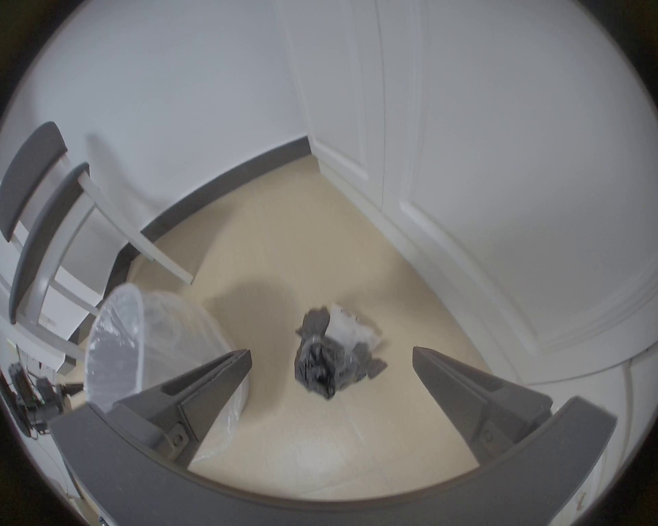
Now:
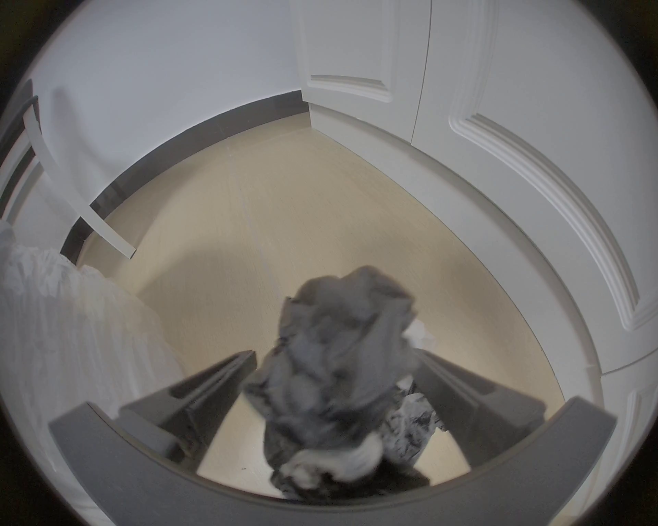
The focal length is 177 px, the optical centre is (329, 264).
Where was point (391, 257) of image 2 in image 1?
[366, 288]
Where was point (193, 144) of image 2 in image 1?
[225, 186]
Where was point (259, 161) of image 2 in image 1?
[282, 210]
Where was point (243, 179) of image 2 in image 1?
[272, 227]
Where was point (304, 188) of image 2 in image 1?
[314, 237]
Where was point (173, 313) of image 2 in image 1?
[233, 322]
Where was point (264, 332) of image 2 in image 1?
[291, 332]
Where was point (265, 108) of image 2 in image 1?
[281, 153]
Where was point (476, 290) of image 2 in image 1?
[423, 310]
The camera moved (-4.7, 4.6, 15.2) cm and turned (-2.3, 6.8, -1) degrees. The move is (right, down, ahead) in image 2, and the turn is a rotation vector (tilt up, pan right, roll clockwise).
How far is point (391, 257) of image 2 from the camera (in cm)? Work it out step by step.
In image 1: (366, 288)
Lens distortion: small
With the camera's turn undone = (366, 288) rotated by (2.3, -6.8, 1) degrees = (344, 281)
Disparity in x = 344 - 391 = -47 px
Pixels from centre = 344 - 329 = 15 px
Depth = (focal length * move right - pixels from centre * move ahead) / disparity = (177 * (-4.7) - 15 * 15.2) / (-47) = (-831.9 - 228) / (-47) = -1059.9 / (-47) = 22.6 cm
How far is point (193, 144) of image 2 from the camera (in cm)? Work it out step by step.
In image 1: (225, 186)
Lens distortion: too large to triangulate
Depth ≈ 45.5 cm
